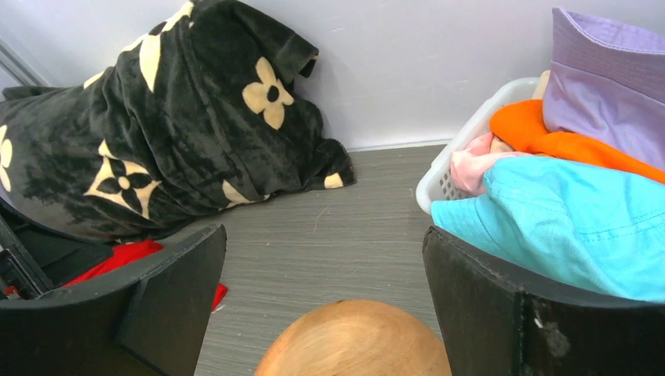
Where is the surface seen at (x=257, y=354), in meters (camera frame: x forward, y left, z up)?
(0.433, 0.091, -0.208)

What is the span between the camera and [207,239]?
0.421 feet

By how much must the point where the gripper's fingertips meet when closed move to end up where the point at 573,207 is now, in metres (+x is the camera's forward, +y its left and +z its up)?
(0.105, -0.189, 0.007)

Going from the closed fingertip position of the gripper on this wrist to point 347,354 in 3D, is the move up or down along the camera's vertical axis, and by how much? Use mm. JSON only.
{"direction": "down", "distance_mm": 63}

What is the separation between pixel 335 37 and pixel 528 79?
0.279 metres

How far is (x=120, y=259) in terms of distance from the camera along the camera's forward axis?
0.542 meters

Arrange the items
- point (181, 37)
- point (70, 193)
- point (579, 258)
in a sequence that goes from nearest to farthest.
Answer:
point (579, 258), point (181, 37), point (70, 193)

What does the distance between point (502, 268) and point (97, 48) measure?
782 millimetres

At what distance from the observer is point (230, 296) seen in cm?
50.9

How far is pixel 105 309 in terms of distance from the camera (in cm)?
7.0

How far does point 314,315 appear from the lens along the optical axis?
0.203m

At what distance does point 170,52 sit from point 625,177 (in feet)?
1.686

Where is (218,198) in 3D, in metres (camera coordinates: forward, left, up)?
(0.589, 0.191, -0.011)

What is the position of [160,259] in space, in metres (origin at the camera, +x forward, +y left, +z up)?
(0.102, 0.051, -0.020)

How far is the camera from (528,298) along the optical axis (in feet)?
0.236

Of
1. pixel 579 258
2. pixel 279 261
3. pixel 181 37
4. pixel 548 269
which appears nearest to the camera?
pixel 579 258

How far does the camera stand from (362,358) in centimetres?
16.5

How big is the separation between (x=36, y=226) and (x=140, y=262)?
0.949 feet

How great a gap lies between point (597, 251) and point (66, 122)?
2.260ft

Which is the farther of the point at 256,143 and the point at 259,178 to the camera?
the point at 259,178

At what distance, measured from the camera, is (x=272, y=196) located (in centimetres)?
63.0

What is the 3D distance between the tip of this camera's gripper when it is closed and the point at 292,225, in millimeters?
421

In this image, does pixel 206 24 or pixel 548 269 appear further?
pixel 206 24

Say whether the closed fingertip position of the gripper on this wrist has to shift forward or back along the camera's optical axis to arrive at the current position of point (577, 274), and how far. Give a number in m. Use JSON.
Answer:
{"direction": "forward", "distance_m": 0.087}

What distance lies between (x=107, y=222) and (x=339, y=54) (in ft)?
1.620

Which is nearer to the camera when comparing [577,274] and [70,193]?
[577,274]

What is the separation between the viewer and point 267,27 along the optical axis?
0.491 metres
